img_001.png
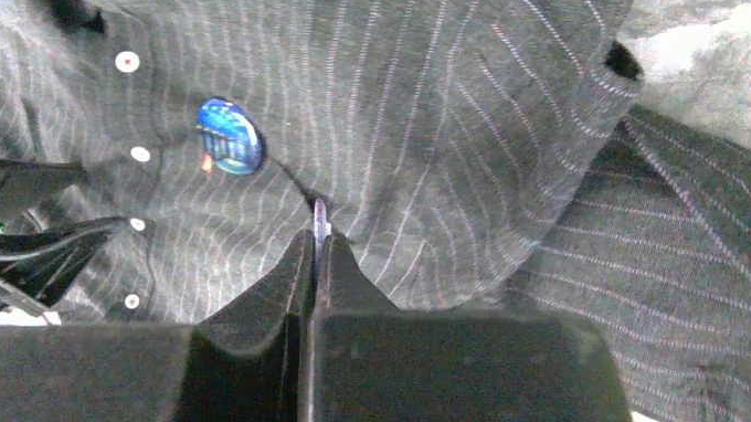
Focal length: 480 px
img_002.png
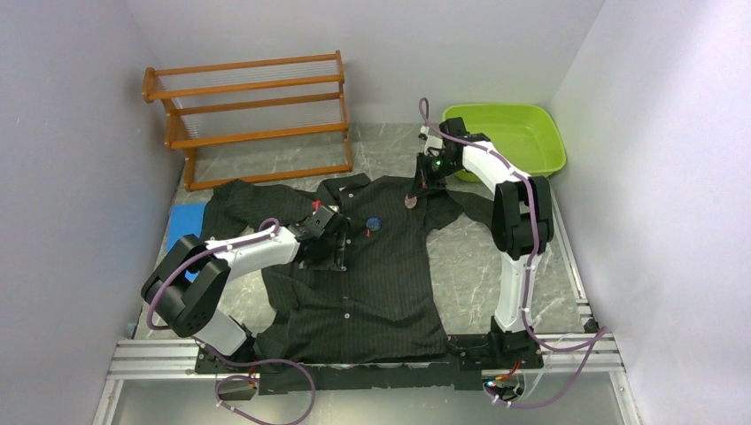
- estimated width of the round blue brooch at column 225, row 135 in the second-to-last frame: 46 millimetres
